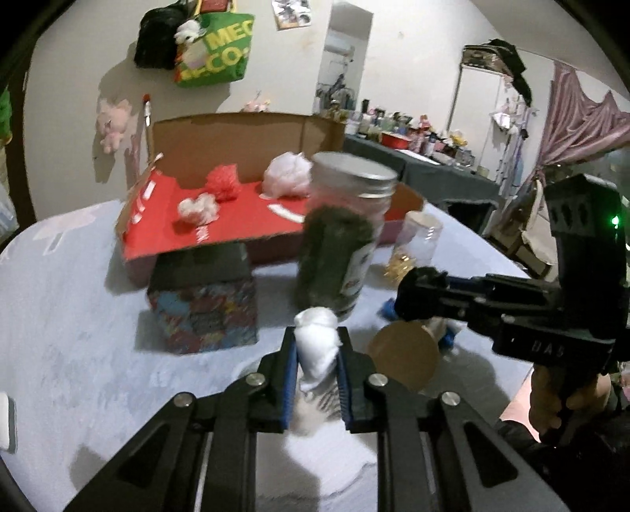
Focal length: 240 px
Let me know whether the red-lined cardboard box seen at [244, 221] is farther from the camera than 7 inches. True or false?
True.
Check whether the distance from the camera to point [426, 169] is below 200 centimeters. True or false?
True.
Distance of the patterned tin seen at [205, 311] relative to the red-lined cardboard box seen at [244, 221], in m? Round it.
About 0.20 meters.
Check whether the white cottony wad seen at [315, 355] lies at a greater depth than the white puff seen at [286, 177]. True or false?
False.
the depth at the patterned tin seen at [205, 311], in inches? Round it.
About 5 inches.
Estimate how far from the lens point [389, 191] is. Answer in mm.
About 142 millimeters.
